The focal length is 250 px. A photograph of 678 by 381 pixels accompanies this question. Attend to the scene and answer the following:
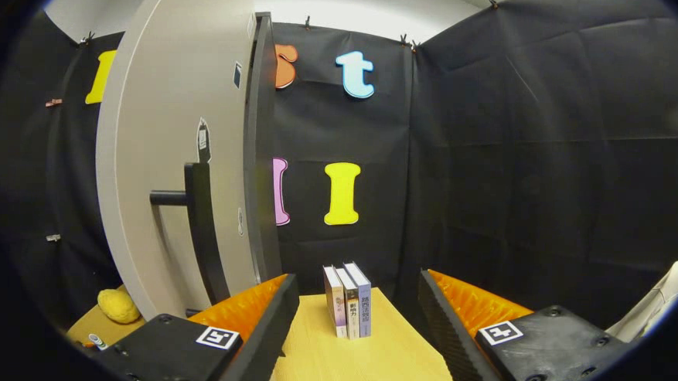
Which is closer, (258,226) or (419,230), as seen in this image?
(258,226)

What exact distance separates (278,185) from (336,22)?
39.70 inches

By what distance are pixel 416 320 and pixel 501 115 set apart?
1.18 metres

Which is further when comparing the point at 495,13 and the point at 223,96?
the point at 495,13

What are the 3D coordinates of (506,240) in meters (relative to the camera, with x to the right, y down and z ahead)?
(0.538, 0.204, 0.661)

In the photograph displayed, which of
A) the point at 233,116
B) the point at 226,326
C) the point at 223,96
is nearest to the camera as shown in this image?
the point at 226,326

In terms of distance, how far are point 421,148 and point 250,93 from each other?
92.6cm

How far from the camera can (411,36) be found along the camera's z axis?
1160 mm

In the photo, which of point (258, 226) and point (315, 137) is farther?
point (315, 137)

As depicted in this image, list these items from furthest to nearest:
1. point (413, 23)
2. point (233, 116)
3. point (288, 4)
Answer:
point (413, 23) → point (288, 4) → point (233, 116)

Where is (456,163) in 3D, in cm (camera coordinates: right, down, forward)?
(47.0, -11.5, 90.8)

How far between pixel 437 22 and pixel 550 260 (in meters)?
1.66

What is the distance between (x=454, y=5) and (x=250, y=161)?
77.72 inches

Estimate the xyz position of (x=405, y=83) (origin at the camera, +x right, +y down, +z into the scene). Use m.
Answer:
(0.350, -0.636, 1.166)

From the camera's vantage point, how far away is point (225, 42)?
25.0 centimetres

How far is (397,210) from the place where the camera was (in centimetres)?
124.4

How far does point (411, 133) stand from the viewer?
121.4 cm

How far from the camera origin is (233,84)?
0.32m

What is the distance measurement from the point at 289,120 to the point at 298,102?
105 mm

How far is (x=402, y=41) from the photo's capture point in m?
1.14

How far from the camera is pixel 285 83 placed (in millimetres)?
970

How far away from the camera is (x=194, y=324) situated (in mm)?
75

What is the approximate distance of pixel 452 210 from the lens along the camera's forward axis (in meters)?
0.93
